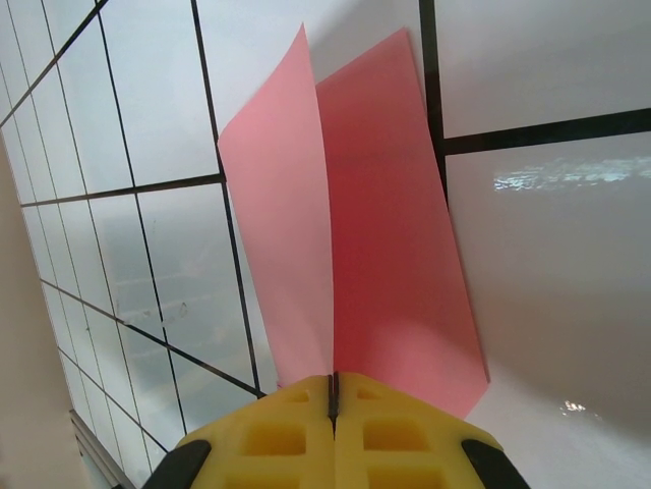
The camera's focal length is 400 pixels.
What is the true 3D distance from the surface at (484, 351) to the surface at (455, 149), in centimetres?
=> 5.1 cm.
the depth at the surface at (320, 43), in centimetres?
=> 11.6 cm.
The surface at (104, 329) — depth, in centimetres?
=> 36.3 cm.
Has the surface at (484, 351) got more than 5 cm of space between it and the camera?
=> Yes.
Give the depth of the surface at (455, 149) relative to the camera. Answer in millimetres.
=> 95 mm.
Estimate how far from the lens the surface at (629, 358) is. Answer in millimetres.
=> 80 mm.
